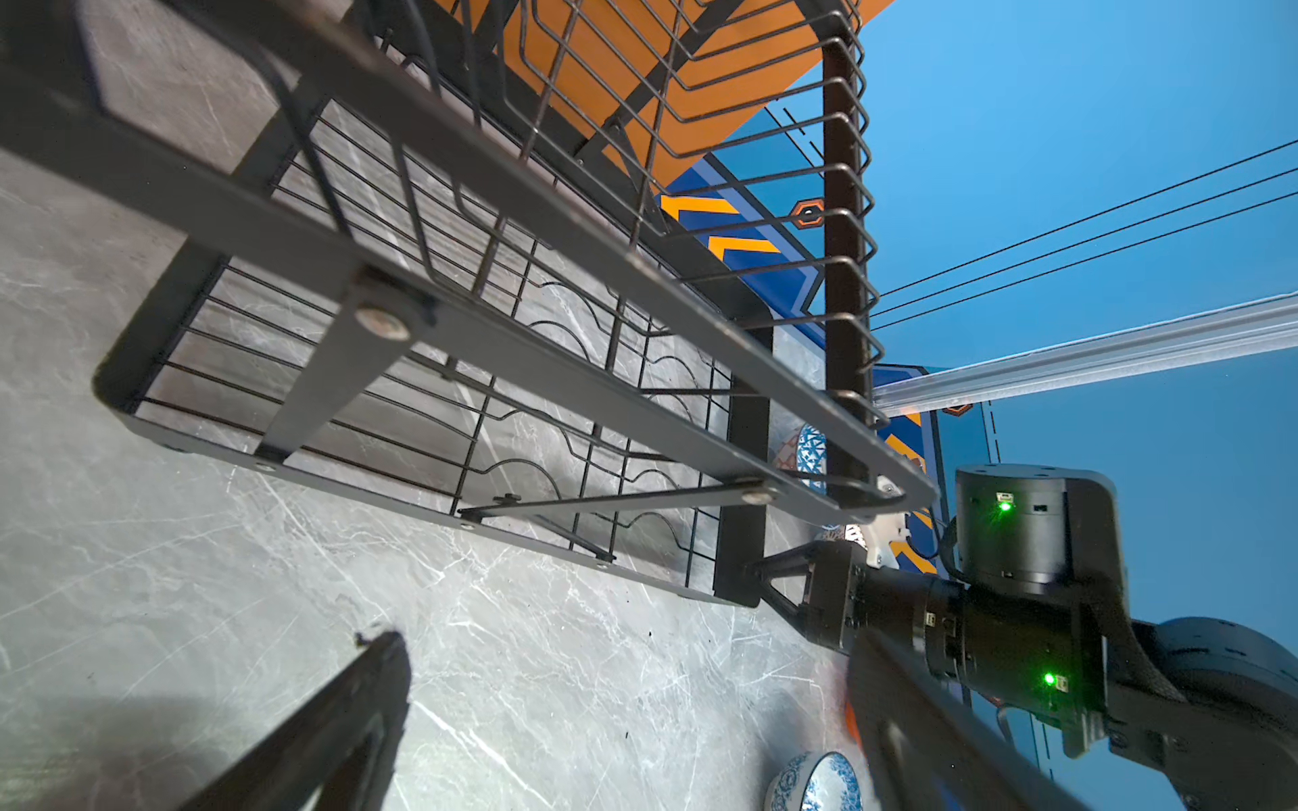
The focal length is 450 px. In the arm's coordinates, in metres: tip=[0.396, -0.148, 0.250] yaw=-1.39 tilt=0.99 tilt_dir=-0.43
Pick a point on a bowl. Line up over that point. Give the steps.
Bowl: pixel (804, 784)
Spot straight below the gripper: (361, 589)
Offset right in the image ≈ 0.357 m
Offset up in the image ≈ -0.169 m
Image right, in the arm's axes = (cos(yaw), sin(yaw)) = (cos(-1.39), sin(-1.39)) = (0.180, -0.984)
Image up, in the arm's axes = (-sin(yaw), cos(yaw)) = (0.984, 0.180)
Move = offset right × image right + offset up × image up = 0.357 × (0.180, -0.984) + (-0.169) × (0.984, 0.180) = (-0.102, -0.382) m
New position = tip + move = (0.396, -0.148) + (-0.102, -0.382) = (0.294, -0.530) m
Length of the move = √((-0.102)² + (-0.382)²) = 0.395 m
Lined up before moving (within 0.02 m)? 0.395 ≥ 0.02, so no
